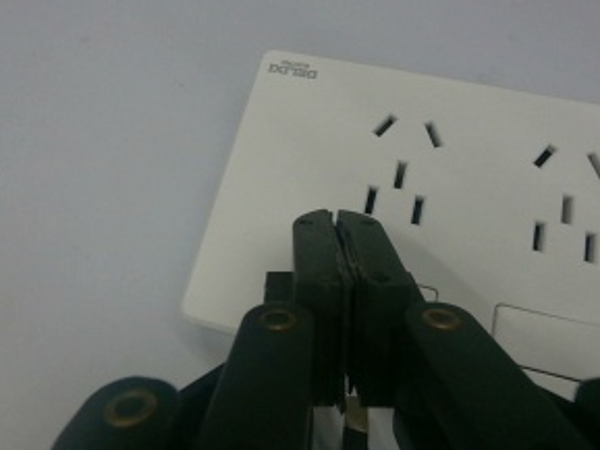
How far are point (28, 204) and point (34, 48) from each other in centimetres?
6.8

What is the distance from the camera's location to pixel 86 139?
0.163m

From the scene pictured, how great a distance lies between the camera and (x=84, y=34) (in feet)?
0.586

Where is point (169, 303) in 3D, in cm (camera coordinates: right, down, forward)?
(-4.2, 2.5, 14.3)

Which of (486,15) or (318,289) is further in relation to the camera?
(486,15)

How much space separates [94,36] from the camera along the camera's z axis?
178 mm

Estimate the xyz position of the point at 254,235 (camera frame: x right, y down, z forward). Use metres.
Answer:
(-0.012, 0.003, 0.123)

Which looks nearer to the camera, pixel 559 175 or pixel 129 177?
pixel 559 175

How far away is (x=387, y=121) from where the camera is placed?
0.131 m

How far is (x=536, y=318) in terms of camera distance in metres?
0.111

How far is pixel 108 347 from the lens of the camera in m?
0.140

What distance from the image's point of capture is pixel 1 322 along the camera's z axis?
0.145 metres

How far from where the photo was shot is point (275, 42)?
171mm

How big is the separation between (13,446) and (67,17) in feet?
0.524

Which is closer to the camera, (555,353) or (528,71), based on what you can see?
(555,353)

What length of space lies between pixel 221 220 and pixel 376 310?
2.56 inches

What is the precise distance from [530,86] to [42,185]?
0.577ft

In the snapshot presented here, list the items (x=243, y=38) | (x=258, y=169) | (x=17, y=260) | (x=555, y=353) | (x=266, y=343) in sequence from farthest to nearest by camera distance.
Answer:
(x=243, y=38), (x=17, y=260), (x=258, y=169), (x=555, y=353), (x=266, y=343)

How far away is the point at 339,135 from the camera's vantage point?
130 mm

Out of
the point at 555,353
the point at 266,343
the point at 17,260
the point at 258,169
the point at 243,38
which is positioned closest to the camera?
the point at 266,343

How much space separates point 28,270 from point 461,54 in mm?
169

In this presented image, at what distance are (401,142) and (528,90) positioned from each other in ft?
0.208

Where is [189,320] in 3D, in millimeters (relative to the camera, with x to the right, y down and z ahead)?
(-29, 25, 119)
